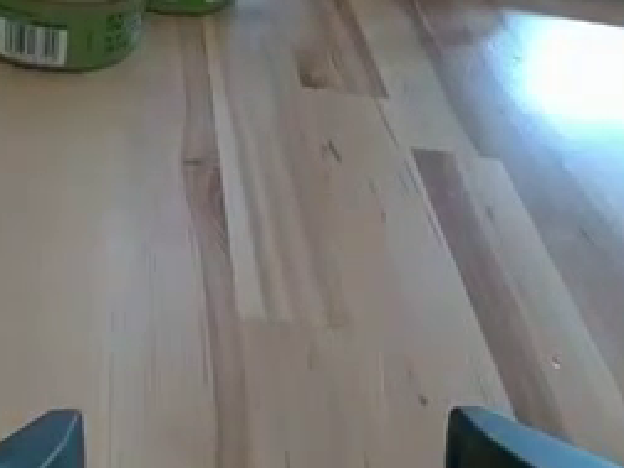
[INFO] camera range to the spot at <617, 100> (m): 0.47
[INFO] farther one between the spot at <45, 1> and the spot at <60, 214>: spot at <45, 1>
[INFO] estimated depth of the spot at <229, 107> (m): 0.36
